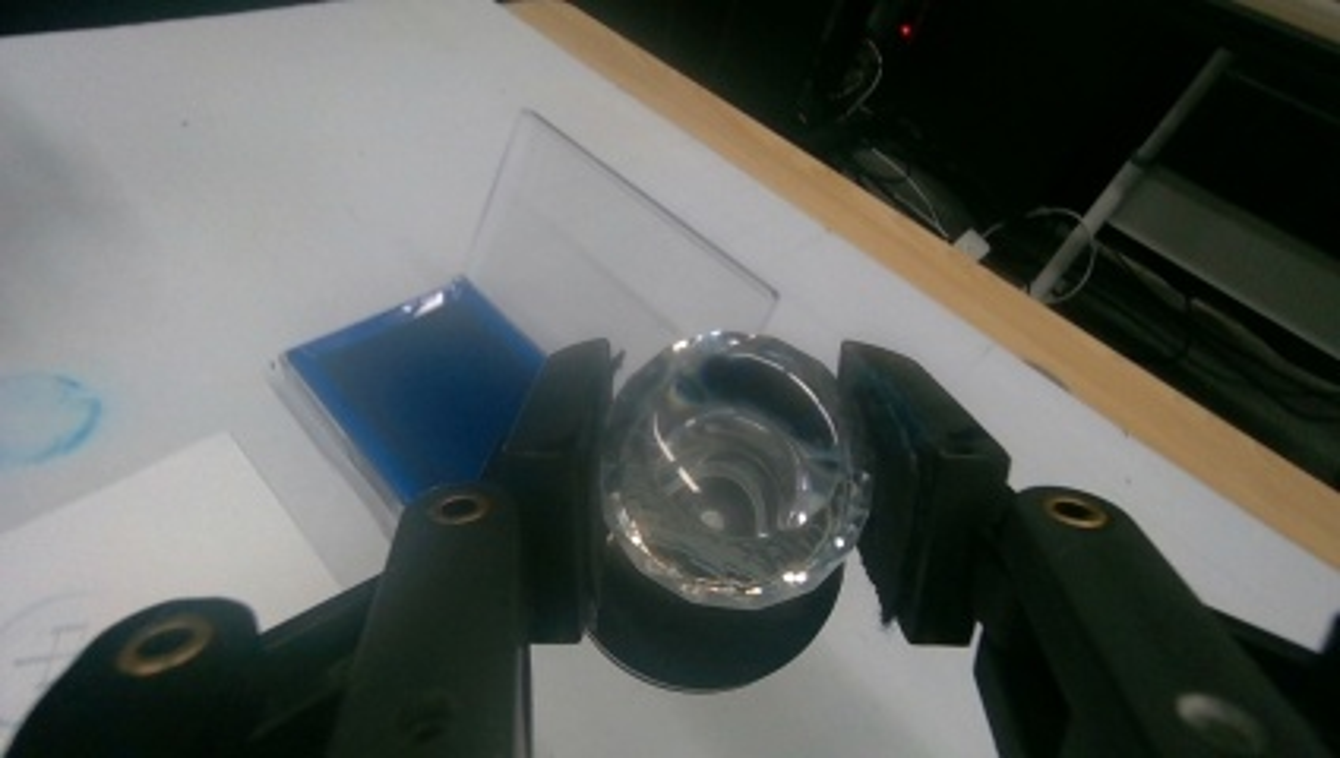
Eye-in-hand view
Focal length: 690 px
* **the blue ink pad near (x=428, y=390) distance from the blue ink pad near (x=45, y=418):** 13.5 centimetres
